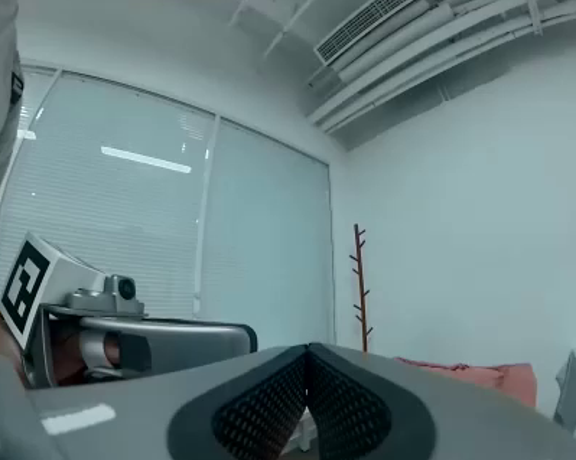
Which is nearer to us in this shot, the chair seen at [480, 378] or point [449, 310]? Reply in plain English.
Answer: The chair seen at [480, 378] is nearer.
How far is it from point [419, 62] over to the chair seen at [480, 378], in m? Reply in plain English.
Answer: It comes to 1.879 m.
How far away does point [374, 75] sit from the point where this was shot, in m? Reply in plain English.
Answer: It's about 1.341 m away.
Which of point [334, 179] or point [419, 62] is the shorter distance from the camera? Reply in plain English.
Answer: Going with point [419, 62].
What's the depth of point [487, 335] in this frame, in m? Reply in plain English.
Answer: Point [487, 335] sits about 0.925 m away.
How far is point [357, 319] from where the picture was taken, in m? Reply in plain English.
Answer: Around 1.683 m.
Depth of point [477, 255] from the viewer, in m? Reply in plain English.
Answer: Somewhere near 1.070 m.
